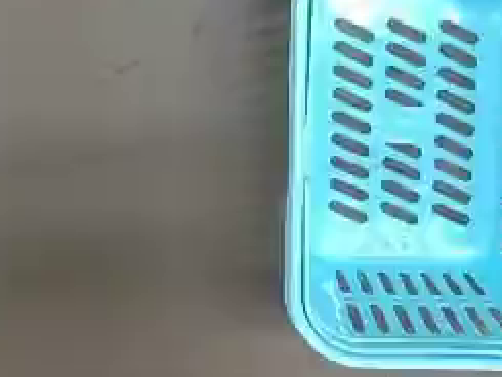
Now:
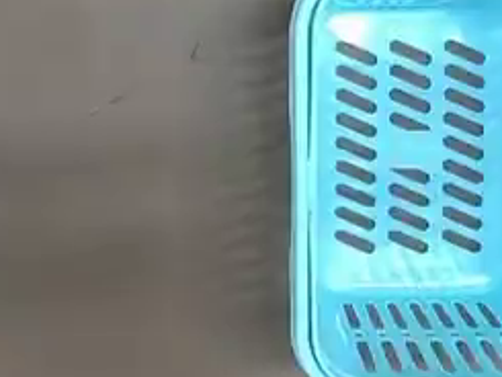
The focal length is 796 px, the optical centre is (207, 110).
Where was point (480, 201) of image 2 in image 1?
[469, 176]
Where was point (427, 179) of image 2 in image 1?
[419, 153]
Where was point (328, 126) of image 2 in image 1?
[325, 99]
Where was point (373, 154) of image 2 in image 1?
[369, 128]
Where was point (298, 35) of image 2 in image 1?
[298, 11]
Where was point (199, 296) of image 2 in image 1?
[197, 260]
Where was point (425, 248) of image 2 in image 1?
[415, 220]
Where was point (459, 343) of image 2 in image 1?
[445, 308]
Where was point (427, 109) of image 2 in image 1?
[421, 86]
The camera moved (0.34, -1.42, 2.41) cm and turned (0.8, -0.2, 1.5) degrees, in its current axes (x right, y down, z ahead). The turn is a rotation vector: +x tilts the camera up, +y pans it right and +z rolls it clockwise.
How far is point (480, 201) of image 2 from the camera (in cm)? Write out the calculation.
Match in image 1: (469, 176)
Lens distortion: small
With the camera's turn undone = (469, 176) rotated by (-0.8, 0.2, -1.5) degrees = (474, 180)
Disparity in y = 180 − 201 = -21 px
Pixels from centre = 180 − 110 = 70 px
Depth = (focal length × move down − pixels from centre × move ahead) ÷ disparity = (796 × (-1.42) − 70 × 2.41) ÷ (-21) = (-1130.32 − 168.7) ÷ (-21) = -1299.02 ÷ (-21) = 61.9 cm
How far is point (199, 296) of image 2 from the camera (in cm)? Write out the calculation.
Match in image 1: (197, 260)
Lens distortion: small
With the camera's turn undone = (197, 260) rotated by (-0.8, 0.2, -1.5) degrees = (204, 272)
Disparity in y = 272 − 296 = -24 px
Pixels from centre = 272 − 110 = 162 px
Depth = (focal length × move down − pixels from centre × move ahead) ÷ disparity = (796 × (-1.42) − 162 × 2.41) ÷ (-24) = (-1130.32 − 390.42) ÷ (-24) = -1520.74 ÷ (-24) = 63.4 cm
